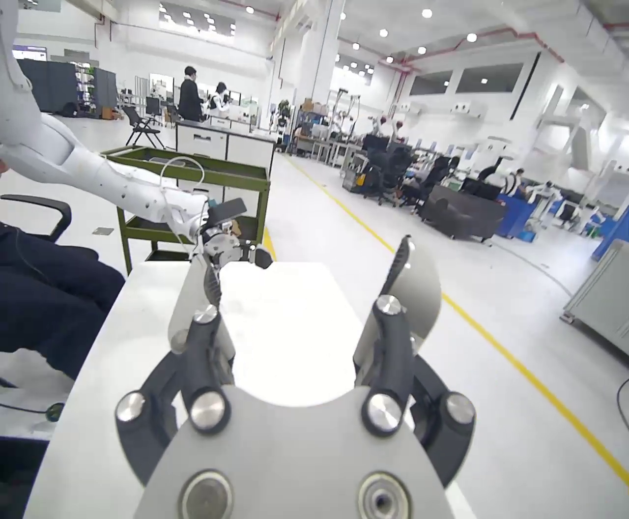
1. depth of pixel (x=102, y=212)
1.91m
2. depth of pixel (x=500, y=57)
4.03m
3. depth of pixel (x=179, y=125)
1.47m
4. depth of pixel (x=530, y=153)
3.89m
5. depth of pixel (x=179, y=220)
0.50m
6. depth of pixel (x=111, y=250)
1.54m
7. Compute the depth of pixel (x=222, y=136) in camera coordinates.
1.56m
